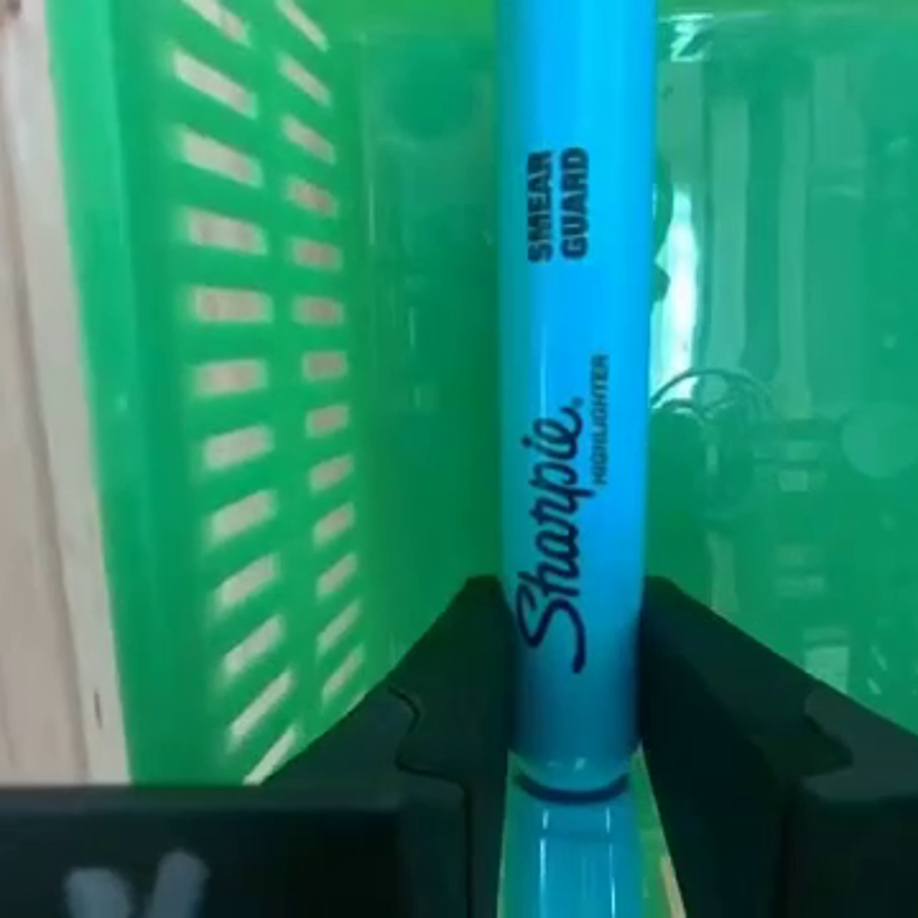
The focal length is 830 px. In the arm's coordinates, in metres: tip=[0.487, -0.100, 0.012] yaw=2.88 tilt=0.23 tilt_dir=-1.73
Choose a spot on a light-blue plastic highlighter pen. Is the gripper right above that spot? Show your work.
Light-blue plastic highlighter pen: pixel (580, 406)
Going straight down, the gripper lands at: (568, 602)
Gap right in the image ≈ 0.000 m
Gap up in the image ≈ 0.027 m
Image right, in the arm's axes = (cos(yaw), sin(yaw)) = (cos(2.88), sin(2.88)) = (-0.966, 0.259)
Image up, in the arm's axes = (-sin(yaw), cos(yaw)) = (-0.259, -0.966)
Move = gap right × image right + gap up × image up = 0.000 × (-0.966, 0.259) + 0.027 × (-0.259, -0.966) = (-0.007, -0.026) m
Goal = tip + move = (0.487, -0.100) + (-0.007, -0.026) = (0.480, -0.126) m
Distance to move = √((-0.007)² + (-0.026)²) = 0.027 m
Lined up (within 0.02 m)? 0.027 ≥ 0.02, so no
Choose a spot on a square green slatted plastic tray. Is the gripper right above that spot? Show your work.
Square green slatted plastic tray: pixel (309, 383)
Going straight down, the gripper lands at: (568, 602)
Gap right in the image ≈ -0.038 m
Gap up in the image ≈ 0.028 m
Image right, in the arm's axes = (cos(yaw), sin(yaw)) = (cos(2.88), sin(2.88)) = (-0.966, 0.259)
Image up, in the arm's axes = (-sin(yaw), cos(yaw)) = (-0.259, -0.966)
Move = gap right × image right + gap up × image up = -0.038 × (-0.966, 0.259) + 0.028 × (-0.259, -0.966) = (0.029, -0.037) m
Goal = tip + move = (0.487, -0.100) + (0.029, -0.037) = (0.516, -0.137) m
Distance to move = √(0.029² + (-0.037)²) = 0.047 m
Lined up (within 0.02 m)? 0.047 ≥ 0.02, so no
